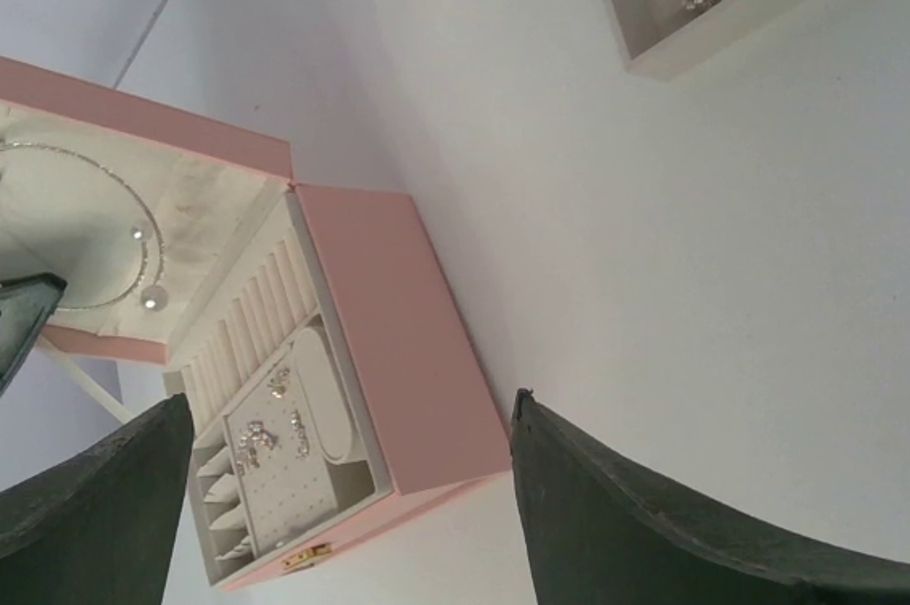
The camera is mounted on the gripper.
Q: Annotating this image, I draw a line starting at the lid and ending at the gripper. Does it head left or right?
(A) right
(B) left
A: A
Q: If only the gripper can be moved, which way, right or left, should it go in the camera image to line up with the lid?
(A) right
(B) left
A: B
